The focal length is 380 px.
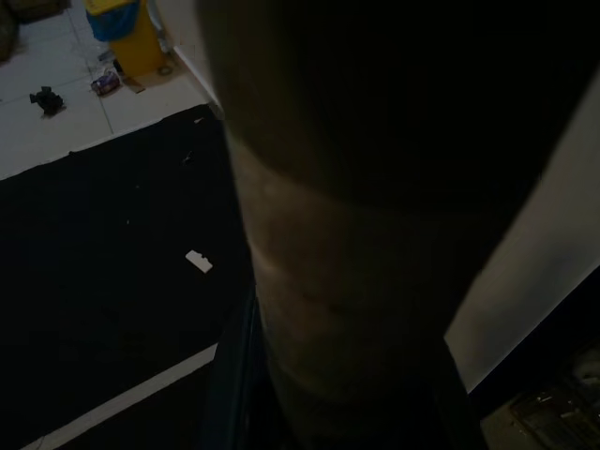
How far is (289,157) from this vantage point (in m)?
0.045

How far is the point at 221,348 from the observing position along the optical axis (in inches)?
2.72

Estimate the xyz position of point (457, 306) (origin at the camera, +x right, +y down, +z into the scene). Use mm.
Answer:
(24, 13, 60)

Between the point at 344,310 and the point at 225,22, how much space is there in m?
0.040

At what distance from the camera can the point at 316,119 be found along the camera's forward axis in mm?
42

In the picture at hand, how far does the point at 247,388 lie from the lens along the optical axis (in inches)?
2.40

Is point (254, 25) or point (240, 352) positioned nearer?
point (254, 25)

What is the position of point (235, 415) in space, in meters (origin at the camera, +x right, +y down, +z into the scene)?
(-0.010, 0.029, 0.057)

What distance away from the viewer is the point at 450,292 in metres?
0.056

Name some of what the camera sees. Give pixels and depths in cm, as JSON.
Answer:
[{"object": "thick dark cylinder", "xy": [347, 282], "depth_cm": 5.2}, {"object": "yellow bin", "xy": [131, 32], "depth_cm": 88.0}]

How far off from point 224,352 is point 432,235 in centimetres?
4.1

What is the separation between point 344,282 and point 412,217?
13 mm

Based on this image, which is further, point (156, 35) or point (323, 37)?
point (156, 35)

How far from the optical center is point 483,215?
1.92 inches

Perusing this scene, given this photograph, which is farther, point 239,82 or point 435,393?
point 435,393

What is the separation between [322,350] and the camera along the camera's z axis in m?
0.060

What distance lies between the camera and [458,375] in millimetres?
67
